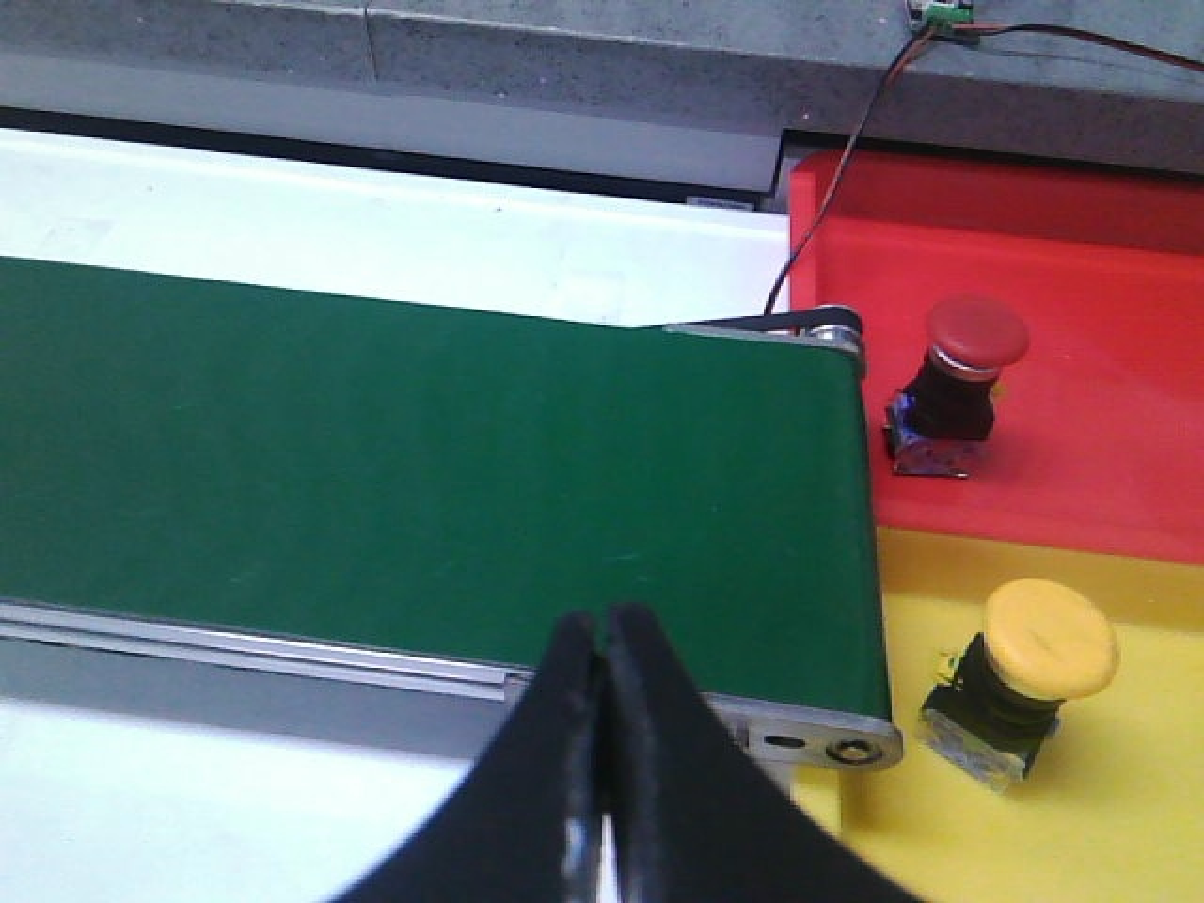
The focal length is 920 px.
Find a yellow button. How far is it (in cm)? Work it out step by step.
Location: (1050, 644)
Opposite edges: (984, 638), (1116, 638)
Span in pixels = 1116 - 984 = 132 px
Physical span: about 3.7 cm
Depth = focal length * physical span / span in pixels = 920 * 3.7 / 132 = 25.8 cm
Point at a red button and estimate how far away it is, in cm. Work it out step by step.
Location: (981, 333)
Opposite edges: (928, 332), (1028, 332)
Span in pixels = 1028 - 928 = 100 px
Physical span: about 3.7 cm
Depth = focal length * physical span / span in pixels = 920 * 3.7 / 100 = 34.0 cm
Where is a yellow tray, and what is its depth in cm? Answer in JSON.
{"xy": [1105, 817], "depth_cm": 31.2}
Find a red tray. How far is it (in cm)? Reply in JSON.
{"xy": [1093, 465], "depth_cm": 41.3}
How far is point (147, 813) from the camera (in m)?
0.304
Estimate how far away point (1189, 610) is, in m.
0.354
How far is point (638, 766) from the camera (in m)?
0.080
